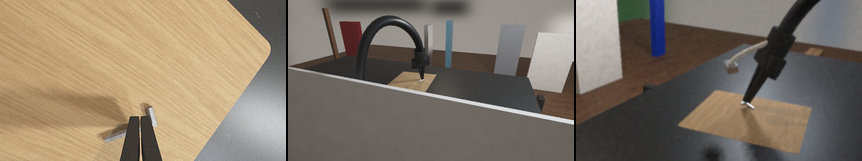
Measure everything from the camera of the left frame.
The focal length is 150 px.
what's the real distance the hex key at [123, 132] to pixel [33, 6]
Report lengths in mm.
116
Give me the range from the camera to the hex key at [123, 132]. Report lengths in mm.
128
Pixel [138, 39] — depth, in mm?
120
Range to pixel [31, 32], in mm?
106
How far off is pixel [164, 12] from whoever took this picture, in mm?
120
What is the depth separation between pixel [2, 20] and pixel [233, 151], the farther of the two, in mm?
59
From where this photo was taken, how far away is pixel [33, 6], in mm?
103
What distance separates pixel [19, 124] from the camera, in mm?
115
